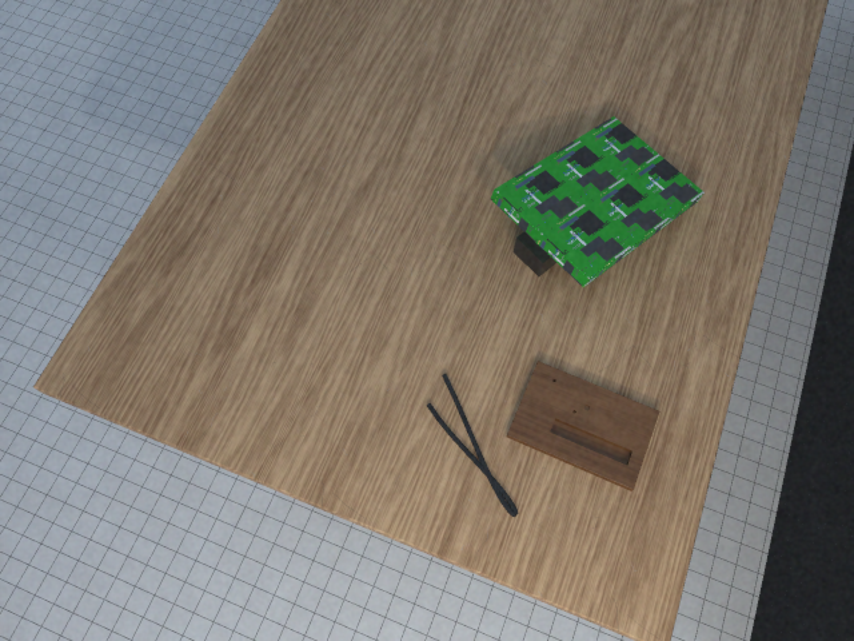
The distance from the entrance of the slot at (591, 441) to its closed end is 0.009 m.
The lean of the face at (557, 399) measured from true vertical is 90°.
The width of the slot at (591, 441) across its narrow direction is 0.020 m.
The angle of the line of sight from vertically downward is 23°.
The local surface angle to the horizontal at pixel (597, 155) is 12°.
